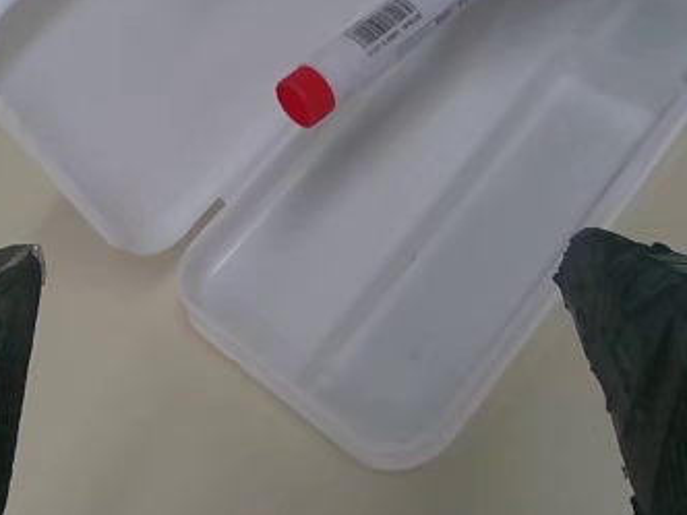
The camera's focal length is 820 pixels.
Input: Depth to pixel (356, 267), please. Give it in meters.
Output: It's 0.243 metres away.
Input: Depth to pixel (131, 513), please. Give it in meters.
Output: It's 0.225 metres away.
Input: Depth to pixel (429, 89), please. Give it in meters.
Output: It's 0.262 metres away.
